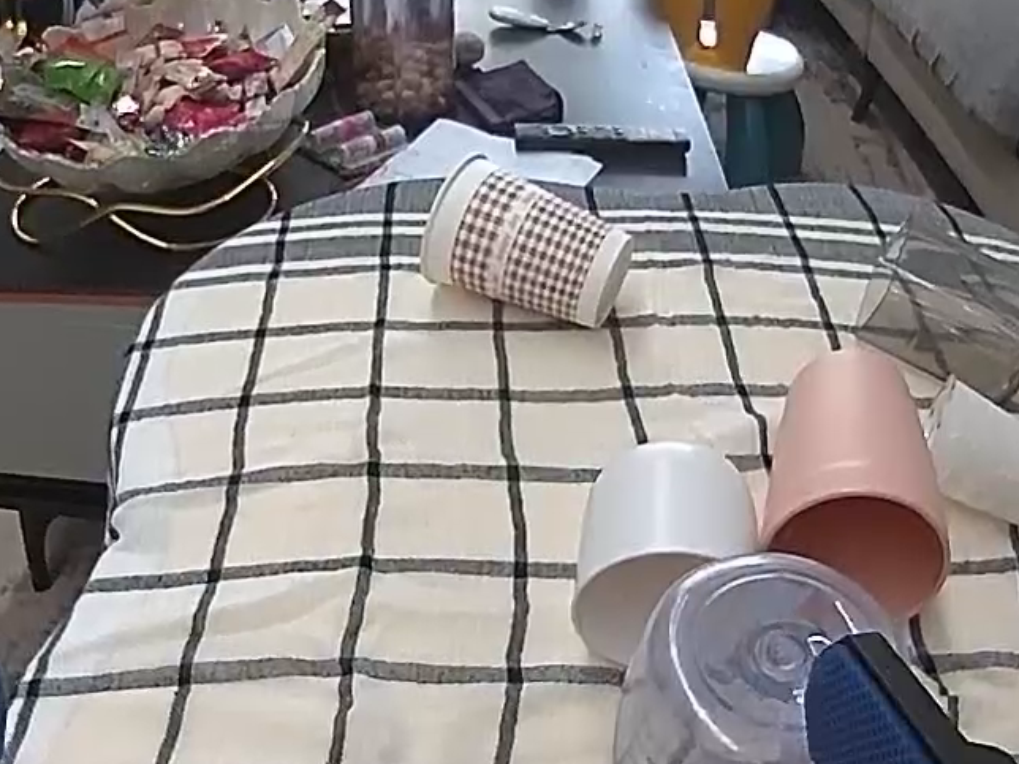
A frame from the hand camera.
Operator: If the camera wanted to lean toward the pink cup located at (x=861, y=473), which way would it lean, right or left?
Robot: Right.
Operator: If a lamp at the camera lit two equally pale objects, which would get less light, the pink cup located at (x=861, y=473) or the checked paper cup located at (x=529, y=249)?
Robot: The checked paper cup.
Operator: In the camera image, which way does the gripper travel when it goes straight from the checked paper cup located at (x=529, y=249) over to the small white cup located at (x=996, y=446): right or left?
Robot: Right.
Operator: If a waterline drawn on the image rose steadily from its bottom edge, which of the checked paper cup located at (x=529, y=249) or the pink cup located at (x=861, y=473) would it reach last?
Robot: The checked paper cup.
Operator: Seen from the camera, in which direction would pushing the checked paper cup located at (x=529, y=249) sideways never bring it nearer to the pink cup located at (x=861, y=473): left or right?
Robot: Left.
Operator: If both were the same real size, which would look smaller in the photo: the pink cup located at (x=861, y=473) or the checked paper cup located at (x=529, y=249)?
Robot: The checked paper cup.
